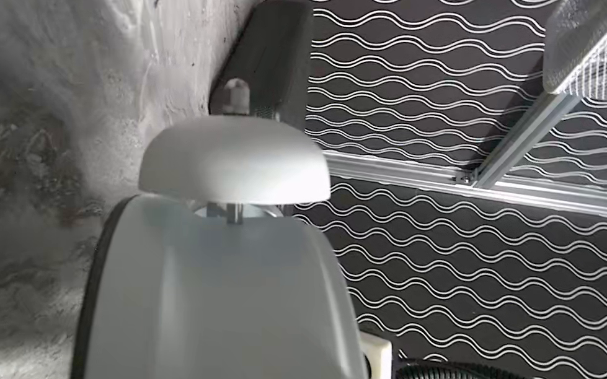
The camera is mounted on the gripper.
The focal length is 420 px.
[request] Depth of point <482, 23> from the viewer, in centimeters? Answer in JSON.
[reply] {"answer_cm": 57.1}
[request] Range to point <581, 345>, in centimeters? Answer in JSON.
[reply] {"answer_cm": 79.3}
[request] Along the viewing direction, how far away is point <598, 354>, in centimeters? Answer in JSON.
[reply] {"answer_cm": 78.8}
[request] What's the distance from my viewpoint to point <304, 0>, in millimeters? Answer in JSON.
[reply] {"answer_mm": 554}
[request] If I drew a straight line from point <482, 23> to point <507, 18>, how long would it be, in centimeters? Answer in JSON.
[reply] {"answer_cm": 2.7}
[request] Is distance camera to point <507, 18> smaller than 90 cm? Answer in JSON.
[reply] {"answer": true}
